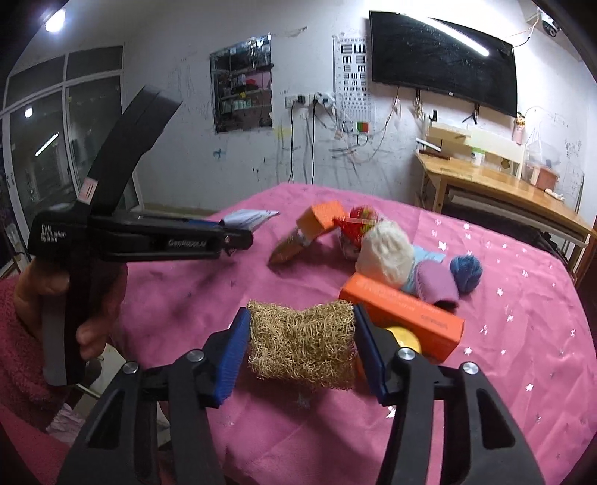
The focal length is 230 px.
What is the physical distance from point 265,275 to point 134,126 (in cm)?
16.5

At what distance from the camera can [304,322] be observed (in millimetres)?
111

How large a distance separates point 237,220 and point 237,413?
16.8 centimetres

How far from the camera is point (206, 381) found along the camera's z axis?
0.064 metres

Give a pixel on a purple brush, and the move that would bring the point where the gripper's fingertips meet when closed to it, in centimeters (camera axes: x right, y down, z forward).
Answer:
[436,283], offset (11.2, -1.3, 3.4)

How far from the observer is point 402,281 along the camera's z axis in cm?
17.4

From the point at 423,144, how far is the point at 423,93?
0.362 metres

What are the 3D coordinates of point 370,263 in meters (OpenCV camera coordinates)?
(0.057, 0.007, 0.178)

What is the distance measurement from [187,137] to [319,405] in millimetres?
2337

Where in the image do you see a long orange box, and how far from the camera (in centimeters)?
(403, 317), 13.2 centimeters

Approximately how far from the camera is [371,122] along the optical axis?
1221 mm

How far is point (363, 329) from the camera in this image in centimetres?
9.3

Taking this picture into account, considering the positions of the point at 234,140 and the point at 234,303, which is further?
the point at 234,140

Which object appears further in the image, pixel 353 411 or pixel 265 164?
pixel 265 164

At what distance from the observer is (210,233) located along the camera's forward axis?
12.7 cm

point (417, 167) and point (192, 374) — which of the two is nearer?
point (192, 374)

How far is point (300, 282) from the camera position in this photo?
0.202 metres

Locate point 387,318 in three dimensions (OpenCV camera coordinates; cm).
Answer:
(5.8, 4.2, 13.9)

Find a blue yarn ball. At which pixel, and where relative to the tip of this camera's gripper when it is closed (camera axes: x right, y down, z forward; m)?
(466, 270), offset (0.151, -0.022, 0.039)

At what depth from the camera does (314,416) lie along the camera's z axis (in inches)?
4.09
